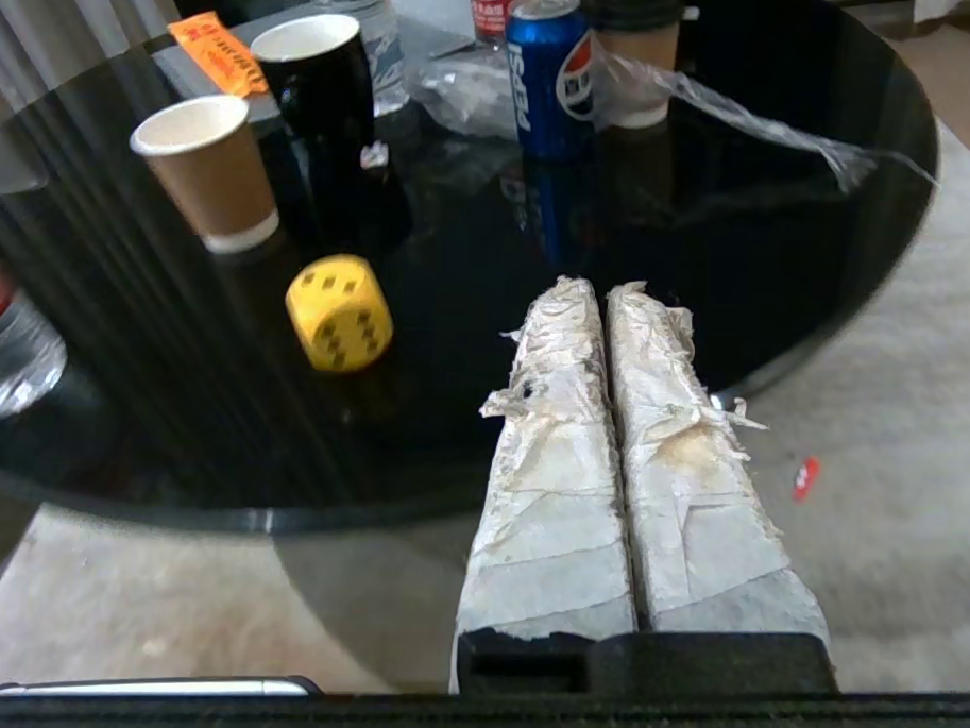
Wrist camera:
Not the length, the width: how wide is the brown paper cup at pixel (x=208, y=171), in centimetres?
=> Best guess: 7cm.
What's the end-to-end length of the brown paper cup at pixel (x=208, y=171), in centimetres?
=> close to 12cm
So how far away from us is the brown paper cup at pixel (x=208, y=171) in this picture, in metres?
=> Maybe 0.48m.
